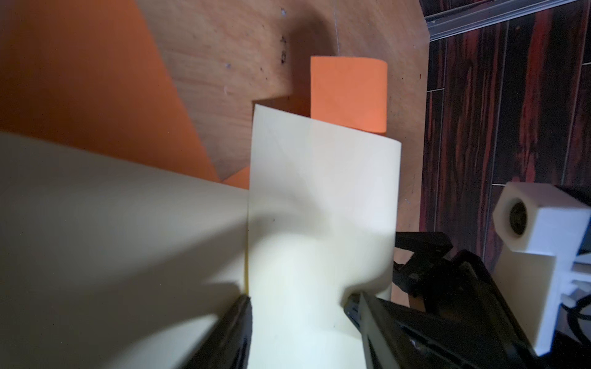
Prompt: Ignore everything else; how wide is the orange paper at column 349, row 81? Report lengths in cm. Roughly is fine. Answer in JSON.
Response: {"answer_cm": 4}

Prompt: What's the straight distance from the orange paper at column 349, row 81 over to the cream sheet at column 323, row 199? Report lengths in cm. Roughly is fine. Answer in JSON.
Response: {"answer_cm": 5}

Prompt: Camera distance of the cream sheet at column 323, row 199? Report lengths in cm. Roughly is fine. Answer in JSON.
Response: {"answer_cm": 10}

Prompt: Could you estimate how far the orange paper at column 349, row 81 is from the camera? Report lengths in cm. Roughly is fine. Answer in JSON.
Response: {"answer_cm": 10}

